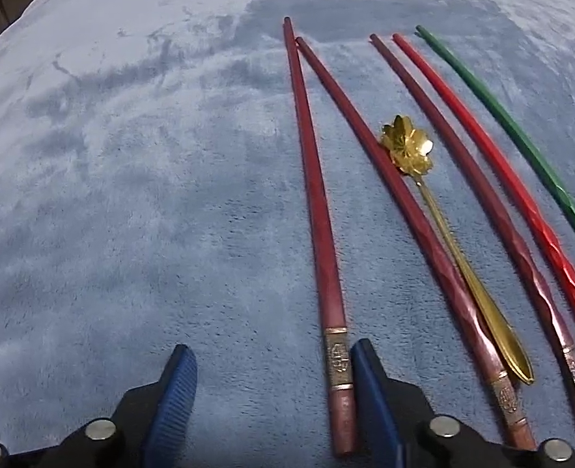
Relative to the camera, the point at (x=79, y=169) sits at a depth of 15.7 centimetres.
From the viewpoint of this photo, the point at (x=323, y=5) is 25.3 centimetres away.
Measured from the camera, the point at (x=492, y=416) is 11.1 centimetres away.
